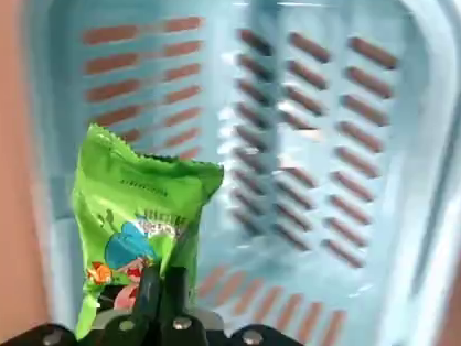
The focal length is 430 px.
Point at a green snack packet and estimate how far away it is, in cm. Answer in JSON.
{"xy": [138, 202], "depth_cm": 15.0}
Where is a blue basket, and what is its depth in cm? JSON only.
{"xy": [319, 53], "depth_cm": 33.0}
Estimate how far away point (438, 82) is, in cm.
14.1
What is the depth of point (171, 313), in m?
0.116
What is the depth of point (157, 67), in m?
0.322
